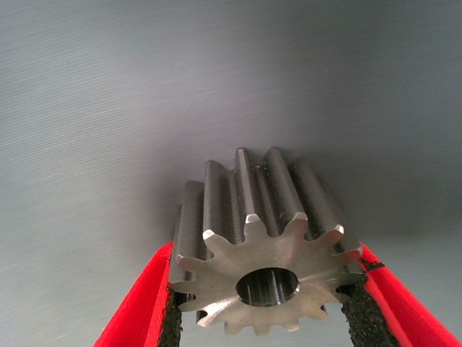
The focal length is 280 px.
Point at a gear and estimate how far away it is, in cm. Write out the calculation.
Location: (299, 277)
Opposite edges: (174, 243), (355, 239)
Apparent size = √((355 − 174)² + (243 − 239)²) = 181 px
Physical size ≈ 4.4 cm
Distance from the camera = focal length × physical size / apparent size = 280 × 4.4 / 181 = 6.8 cm
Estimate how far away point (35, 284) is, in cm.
10.5
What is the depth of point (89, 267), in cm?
10.3
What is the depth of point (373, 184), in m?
0.092
